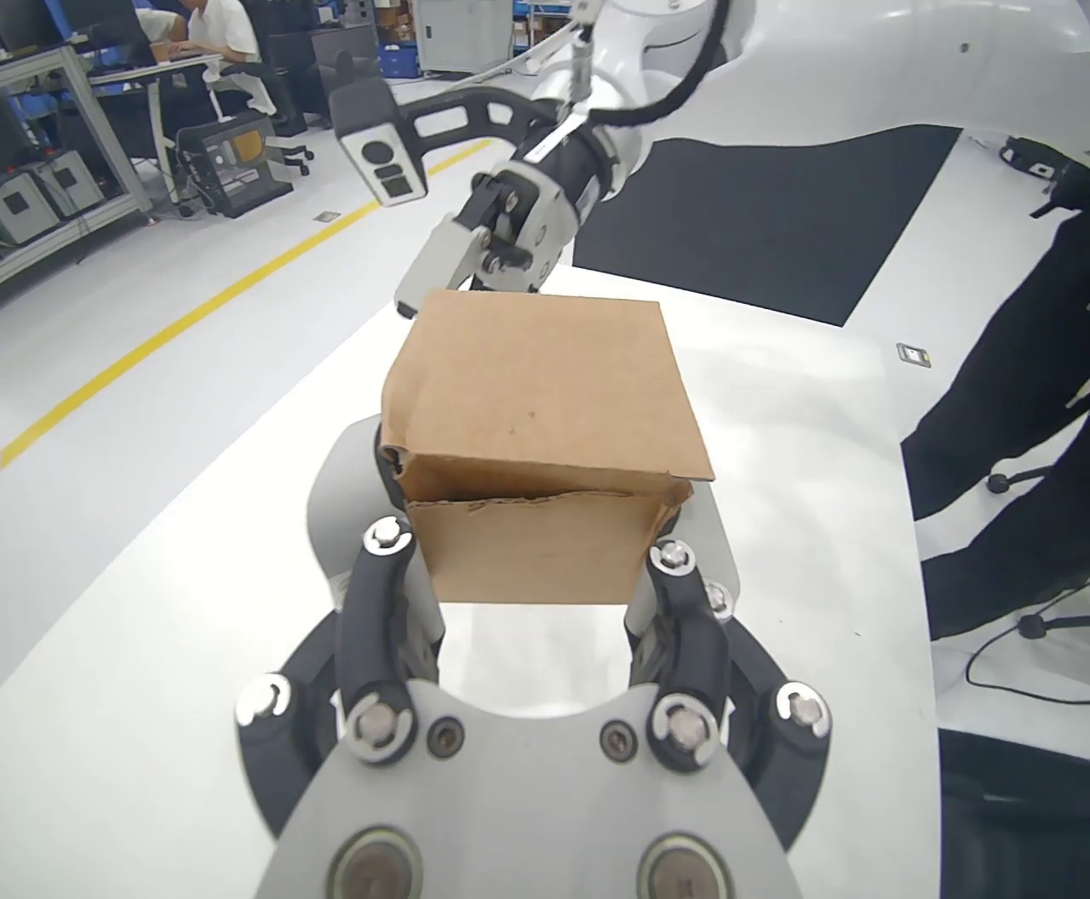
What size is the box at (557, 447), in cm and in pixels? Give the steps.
True size: about 7.9 cm
Edge pixels: (382, 445), (704, 450)
Size in the image = sqrt((704 - 382)^2 + (450 - 445)^2) = 322 px
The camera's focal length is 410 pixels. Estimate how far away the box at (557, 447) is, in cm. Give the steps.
Distance from the camera = focal length * true size / size in the image = 410 * 7.9 / 322 = 10.1 cm
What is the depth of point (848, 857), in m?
0.194
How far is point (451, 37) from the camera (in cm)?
453.6
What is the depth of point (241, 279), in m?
1.846
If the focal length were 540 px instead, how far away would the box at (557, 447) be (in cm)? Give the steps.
Distance from the camera = focal length * true size / size in the image = 540 * 7.9 / 322 = 13.2 cm
